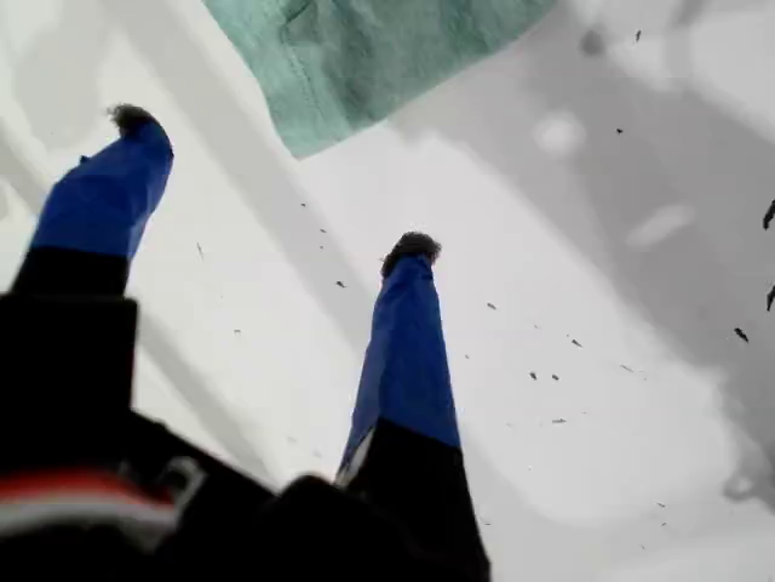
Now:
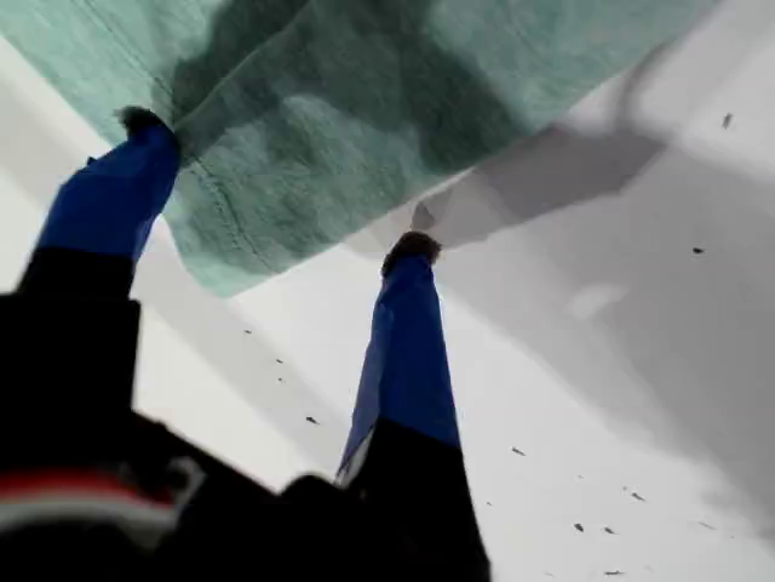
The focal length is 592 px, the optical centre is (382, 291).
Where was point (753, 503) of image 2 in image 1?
[704, 366]
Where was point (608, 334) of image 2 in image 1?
[603, 203]
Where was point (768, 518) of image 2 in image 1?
[715, 380]
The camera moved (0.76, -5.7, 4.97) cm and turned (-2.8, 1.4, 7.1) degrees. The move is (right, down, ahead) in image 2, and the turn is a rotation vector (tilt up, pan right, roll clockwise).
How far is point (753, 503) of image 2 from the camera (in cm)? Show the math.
In image 1: (704, 366)
Lens distortion: small
With the camera's turn undone = (704, 366) rotated by (2.8, -1.4, -7.1) degrees = (689, 297)
Disparity in y = 297 - 503 = -206 px
Pixels from centre = 297 - 291 = 6 px
Depth = (focal length × move down - pixels from centre × move ahead) / disparity = (592 × (-5.7) - 6 × 4.97) / (-206) = (-3374.4 - 29.82) / (-206) = -3404.22 / (-206) = 16.5 cm
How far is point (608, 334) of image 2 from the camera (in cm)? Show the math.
In image 1: (603, 203)
Lens distortion: small
With the camera's turn undone = (603, 203) rotated by (2.8, -1.4, -7.1) degrees = (574, 148)
Disparity in y = 148 - 334 = -186 px
Pixels from centre = 148 - 291 = -143 px
Depth = (focal length × move down - pixels from centre × move ahead) / disparity = (592 × (-5.7) - (-143) × 4.97) / (-186) = (-3374.4 - (-710.71)) / (-186) = -2663.69 / (-186) = 14.3 cm
